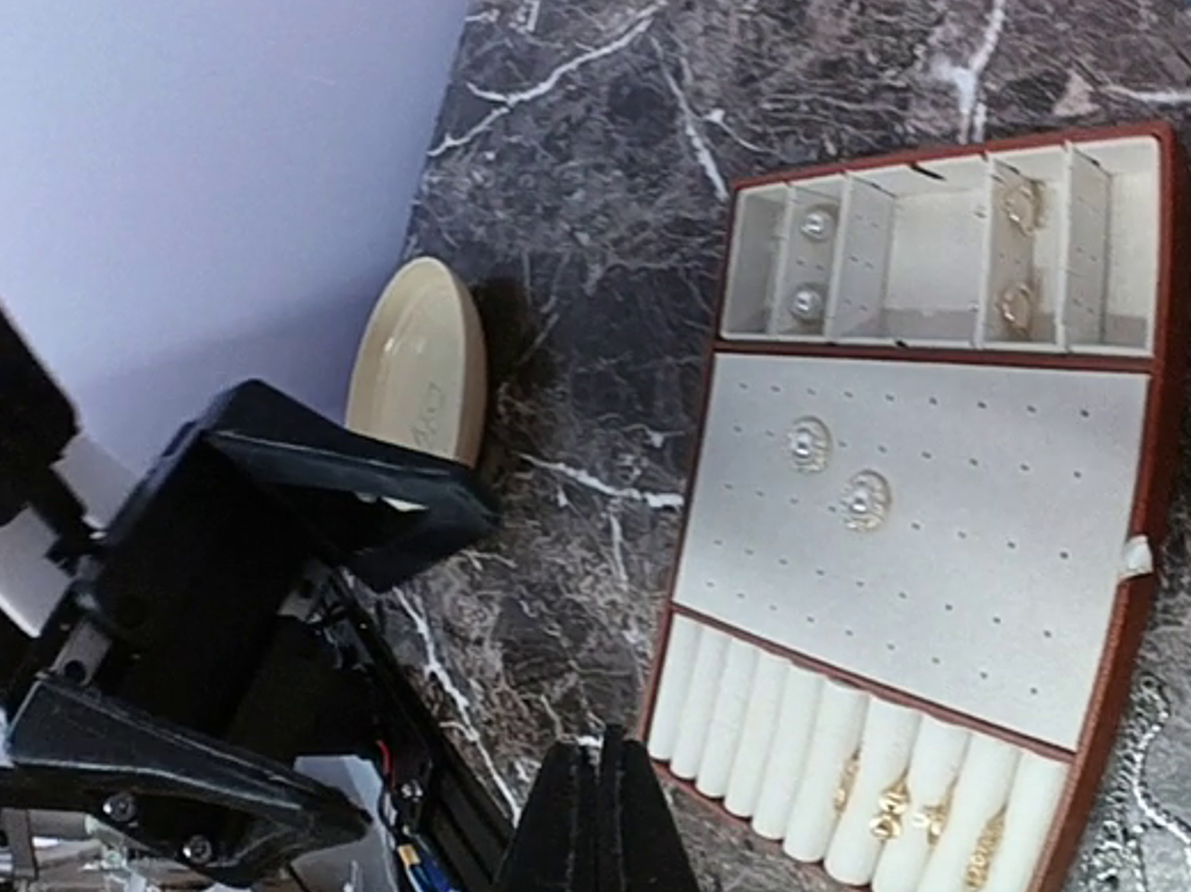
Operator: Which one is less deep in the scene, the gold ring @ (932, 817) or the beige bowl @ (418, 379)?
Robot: The gold ring.
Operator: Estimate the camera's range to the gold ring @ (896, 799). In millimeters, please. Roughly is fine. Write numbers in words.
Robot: One hundred seventy-six millimetres.
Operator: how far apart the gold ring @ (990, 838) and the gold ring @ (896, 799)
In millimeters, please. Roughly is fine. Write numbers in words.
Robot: Twenty-nine millimetres.
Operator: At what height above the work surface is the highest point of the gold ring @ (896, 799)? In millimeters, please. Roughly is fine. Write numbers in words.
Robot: Twenty-five millimetres.
